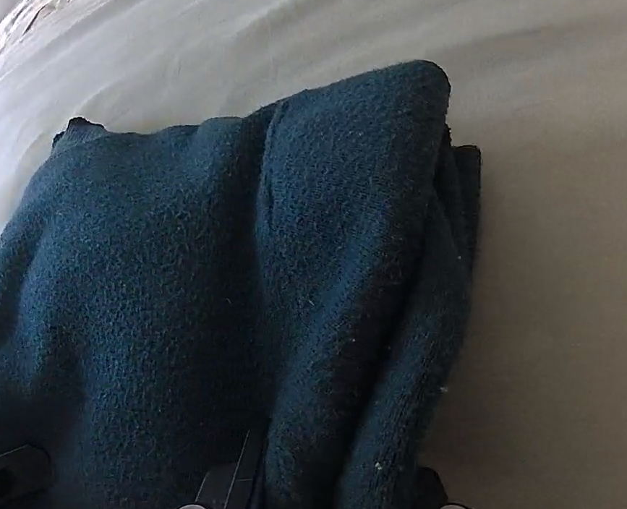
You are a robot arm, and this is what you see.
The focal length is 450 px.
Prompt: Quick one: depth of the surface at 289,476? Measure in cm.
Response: 9.6 centimeters

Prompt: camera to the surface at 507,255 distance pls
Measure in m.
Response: 0.170 meters

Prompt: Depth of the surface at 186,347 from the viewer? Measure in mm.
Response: 147 millimeters

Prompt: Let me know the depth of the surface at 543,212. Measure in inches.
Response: 6.8 inches

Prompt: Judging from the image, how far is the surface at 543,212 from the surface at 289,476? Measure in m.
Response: 0.148 meters

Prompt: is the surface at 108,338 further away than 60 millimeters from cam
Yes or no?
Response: yes

